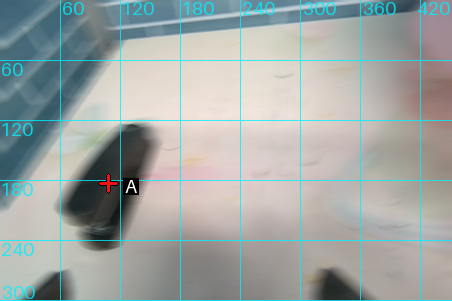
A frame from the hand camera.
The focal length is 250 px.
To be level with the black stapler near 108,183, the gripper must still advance 97 millimeters.
